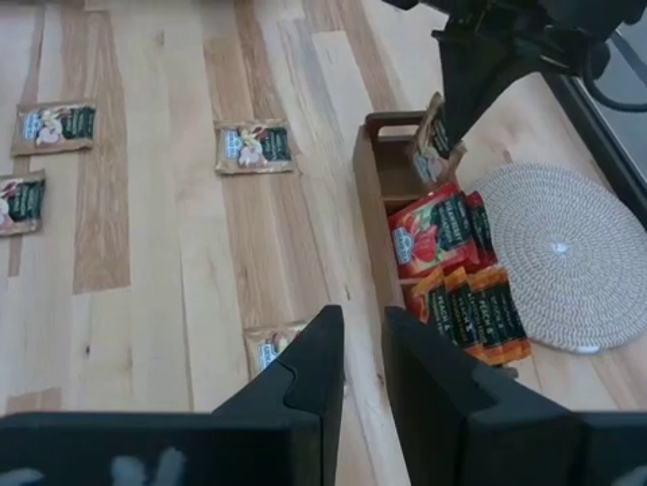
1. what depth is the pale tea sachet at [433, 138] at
Estimated at 367 millimeters.
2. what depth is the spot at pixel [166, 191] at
Estimated at 414 millimeters.
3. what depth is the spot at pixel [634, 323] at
Estimated at 382 millimeters.
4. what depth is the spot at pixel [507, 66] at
Estimated at 317 millimeters.
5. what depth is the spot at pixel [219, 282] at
Estimated at 375 millimeters.
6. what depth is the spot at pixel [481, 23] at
Estimated at 297 millimeters.
